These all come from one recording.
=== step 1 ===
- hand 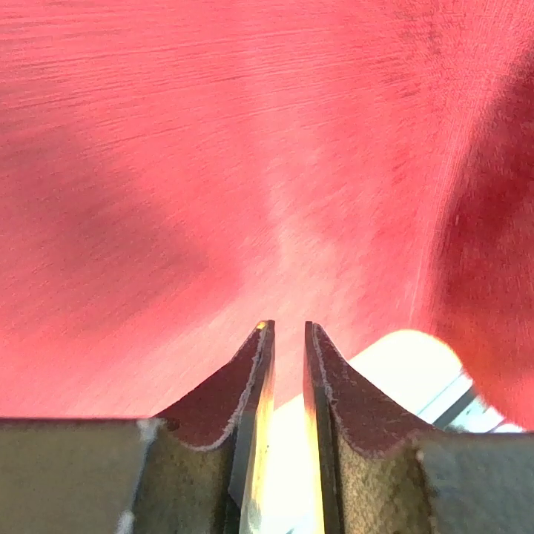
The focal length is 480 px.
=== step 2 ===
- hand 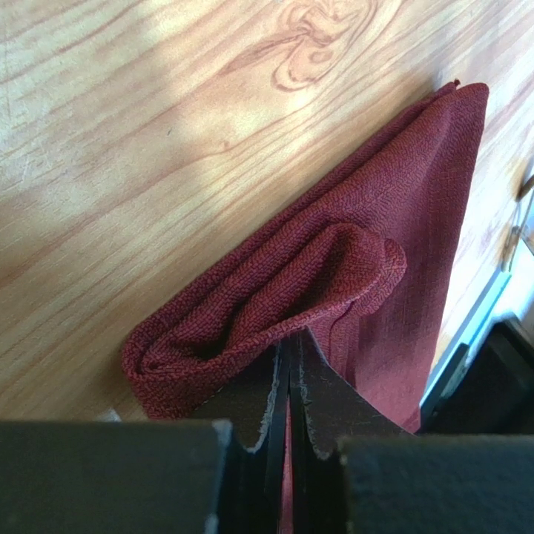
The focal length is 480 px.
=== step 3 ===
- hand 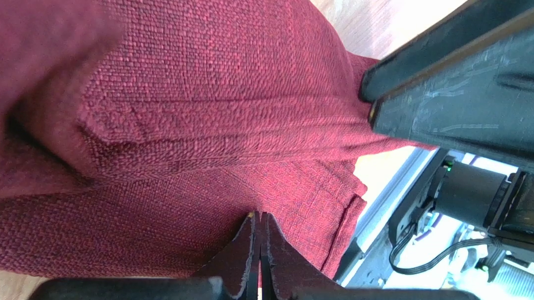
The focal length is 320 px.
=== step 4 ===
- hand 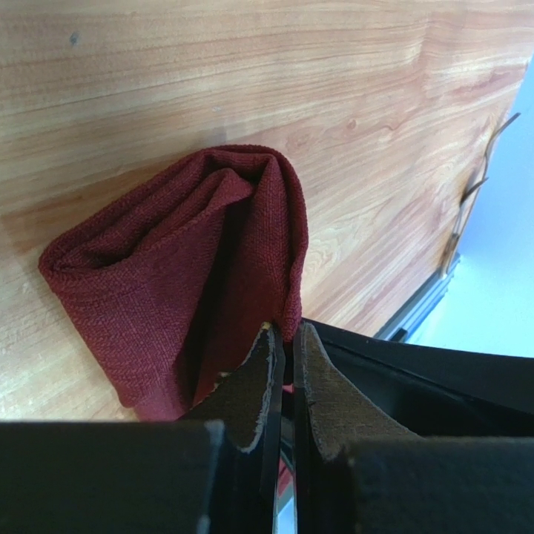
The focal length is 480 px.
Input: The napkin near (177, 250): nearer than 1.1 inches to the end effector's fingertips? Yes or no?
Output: No
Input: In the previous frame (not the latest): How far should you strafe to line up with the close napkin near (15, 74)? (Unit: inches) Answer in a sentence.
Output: Taken left-right from the claw, the close napkin near (15, 74) is located 2.1 inches to the left.
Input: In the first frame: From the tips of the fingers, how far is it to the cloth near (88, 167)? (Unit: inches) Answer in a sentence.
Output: The distance from the fingertips to the cloth near (88, 167) is 2.9 inches.
